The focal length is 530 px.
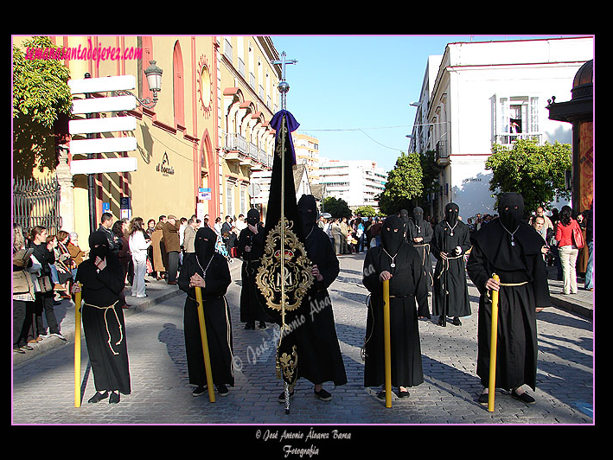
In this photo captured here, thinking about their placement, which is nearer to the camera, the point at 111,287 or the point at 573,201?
the point at 111,287

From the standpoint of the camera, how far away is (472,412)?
501cm

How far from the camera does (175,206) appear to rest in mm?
21871

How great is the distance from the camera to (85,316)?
553 cm

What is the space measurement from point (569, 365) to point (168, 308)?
8.05m

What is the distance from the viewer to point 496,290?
511 centimetres

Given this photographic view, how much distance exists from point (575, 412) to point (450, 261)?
4.55 meters

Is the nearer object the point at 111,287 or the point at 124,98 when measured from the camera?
the point at 111,287

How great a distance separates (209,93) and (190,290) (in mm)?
22783

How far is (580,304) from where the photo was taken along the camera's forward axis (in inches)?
388

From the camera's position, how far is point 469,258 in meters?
5.44

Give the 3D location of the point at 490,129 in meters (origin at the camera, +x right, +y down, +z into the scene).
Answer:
(10.87, -5.94, 31.37)

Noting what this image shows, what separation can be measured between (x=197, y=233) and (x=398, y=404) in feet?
9.05

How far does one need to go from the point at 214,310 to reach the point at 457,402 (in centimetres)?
267

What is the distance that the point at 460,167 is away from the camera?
32.2 metres

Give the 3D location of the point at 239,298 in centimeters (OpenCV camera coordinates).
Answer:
(-162, 165, 1269)

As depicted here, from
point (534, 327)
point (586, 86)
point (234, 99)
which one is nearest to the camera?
point (534, 327)

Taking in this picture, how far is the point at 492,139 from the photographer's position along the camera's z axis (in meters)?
31.1

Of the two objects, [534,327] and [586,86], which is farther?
[586,86]

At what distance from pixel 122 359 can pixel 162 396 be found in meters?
0.58

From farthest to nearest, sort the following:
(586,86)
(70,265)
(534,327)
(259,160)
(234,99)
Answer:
(259,160), (234,99), (586,86), (70,265), (534,327)

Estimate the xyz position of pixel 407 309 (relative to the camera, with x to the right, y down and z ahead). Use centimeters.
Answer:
(105, 82, 550)

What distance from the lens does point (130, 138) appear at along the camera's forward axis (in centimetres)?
1179
